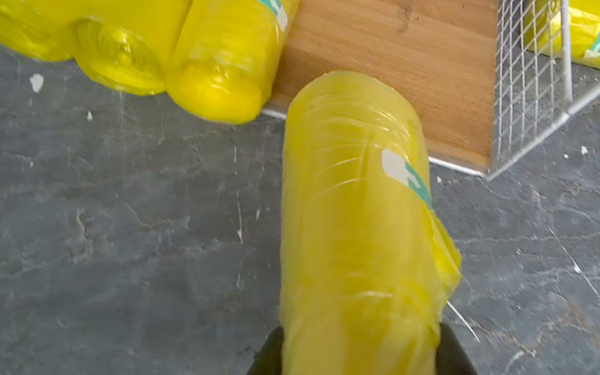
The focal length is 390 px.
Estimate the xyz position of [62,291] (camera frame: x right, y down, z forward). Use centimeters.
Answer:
(-10.1, 4.0, 19.4)

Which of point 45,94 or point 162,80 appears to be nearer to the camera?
point 162,80

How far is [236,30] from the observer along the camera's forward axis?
6.77 inches

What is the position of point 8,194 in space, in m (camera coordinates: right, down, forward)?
(-0.133, 0.001, 0.205)

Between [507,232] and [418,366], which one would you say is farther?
[507,232]

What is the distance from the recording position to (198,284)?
0.20 meters

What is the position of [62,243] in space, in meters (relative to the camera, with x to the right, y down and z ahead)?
(-0.105, 0.022, 0.200)

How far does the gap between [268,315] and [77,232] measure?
3.78 inches

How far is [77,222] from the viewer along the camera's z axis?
8.00 inches

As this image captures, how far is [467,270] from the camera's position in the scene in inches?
8.11

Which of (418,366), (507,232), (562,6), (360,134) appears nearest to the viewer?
(418,366)

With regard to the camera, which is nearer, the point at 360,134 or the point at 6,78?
the point at 360,134

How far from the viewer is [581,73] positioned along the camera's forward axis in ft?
0.84

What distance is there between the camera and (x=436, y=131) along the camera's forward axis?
0.22 meters

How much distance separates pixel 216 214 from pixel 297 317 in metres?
0.13

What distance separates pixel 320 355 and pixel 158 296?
0.447 feet

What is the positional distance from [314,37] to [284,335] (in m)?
0.19

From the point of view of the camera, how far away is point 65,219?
203 mm

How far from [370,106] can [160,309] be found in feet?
0.45

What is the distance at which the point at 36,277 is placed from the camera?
0.641 ft

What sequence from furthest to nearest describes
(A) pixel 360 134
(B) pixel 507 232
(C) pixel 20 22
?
1. (B) pixel 507 232
2. (C) pixel 20 22
3. (A) pixel 360 134

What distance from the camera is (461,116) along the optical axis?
0.22m

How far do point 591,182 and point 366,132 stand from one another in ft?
0.69
